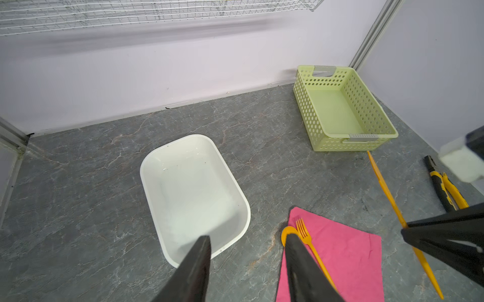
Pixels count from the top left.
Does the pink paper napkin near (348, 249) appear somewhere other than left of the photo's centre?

yes

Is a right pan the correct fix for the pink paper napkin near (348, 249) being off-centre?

yes

